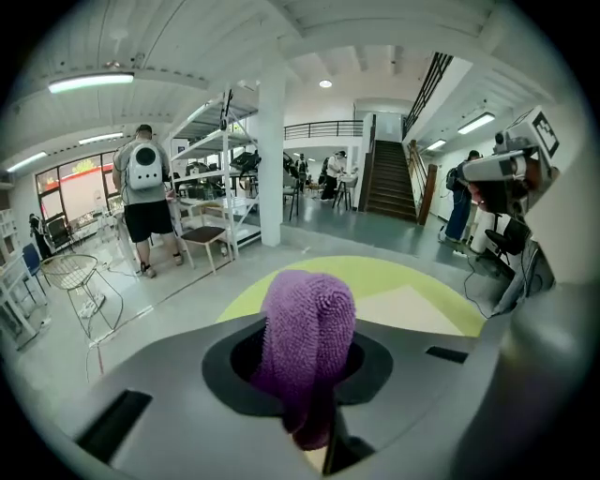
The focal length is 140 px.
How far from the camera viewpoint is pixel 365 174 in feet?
8.942

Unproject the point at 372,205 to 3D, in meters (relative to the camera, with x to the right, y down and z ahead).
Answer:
(1.839, -0.836, 3.106)

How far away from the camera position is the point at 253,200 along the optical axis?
74.45 inches

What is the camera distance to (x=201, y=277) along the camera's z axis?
4.283 feet

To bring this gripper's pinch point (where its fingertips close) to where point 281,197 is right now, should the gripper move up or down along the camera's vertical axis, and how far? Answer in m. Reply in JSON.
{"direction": "up", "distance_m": 0.646}

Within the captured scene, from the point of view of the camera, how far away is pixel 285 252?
1.881 metres

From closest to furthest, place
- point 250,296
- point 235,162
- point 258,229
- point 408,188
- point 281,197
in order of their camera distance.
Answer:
point 250,296 → point 235,162 → point 281,197 → point 258,229 → point 408,188

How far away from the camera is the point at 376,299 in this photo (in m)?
0.195

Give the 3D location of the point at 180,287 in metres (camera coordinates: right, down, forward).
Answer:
(-1.156, 0.470, 1.142)

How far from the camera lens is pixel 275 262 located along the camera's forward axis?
65.91 inches

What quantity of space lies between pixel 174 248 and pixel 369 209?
3.724m

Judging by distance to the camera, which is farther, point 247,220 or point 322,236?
point 247,220

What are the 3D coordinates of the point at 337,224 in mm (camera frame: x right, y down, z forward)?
(644, -246, 2119)

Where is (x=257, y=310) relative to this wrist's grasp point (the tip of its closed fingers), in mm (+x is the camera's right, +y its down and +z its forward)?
(-82, 80, 137)

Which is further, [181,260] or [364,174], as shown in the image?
[364,174]

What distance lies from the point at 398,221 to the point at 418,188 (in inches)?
55.26

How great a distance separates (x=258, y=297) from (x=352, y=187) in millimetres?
3504

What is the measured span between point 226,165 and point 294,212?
5.117 ft

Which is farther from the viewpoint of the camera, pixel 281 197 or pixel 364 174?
pixel 364 174

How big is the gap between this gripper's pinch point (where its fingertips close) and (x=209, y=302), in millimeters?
1309

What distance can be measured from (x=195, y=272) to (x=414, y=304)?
179.6 centimetres

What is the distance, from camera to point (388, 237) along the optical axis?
1734mm

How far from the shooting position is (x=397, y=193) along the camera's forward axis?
3.088 metres

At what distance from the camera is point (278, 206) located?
6.205 feet

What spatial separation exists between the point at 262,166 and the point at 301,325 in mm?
1845

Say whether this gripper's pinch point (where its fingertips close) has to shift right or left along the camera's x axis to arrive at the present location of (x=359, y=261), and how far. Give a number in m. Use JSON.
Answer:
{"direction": "right", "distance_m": 0.190}

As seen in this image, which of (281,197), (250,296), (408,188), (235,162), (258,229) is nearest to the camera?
(250,296)
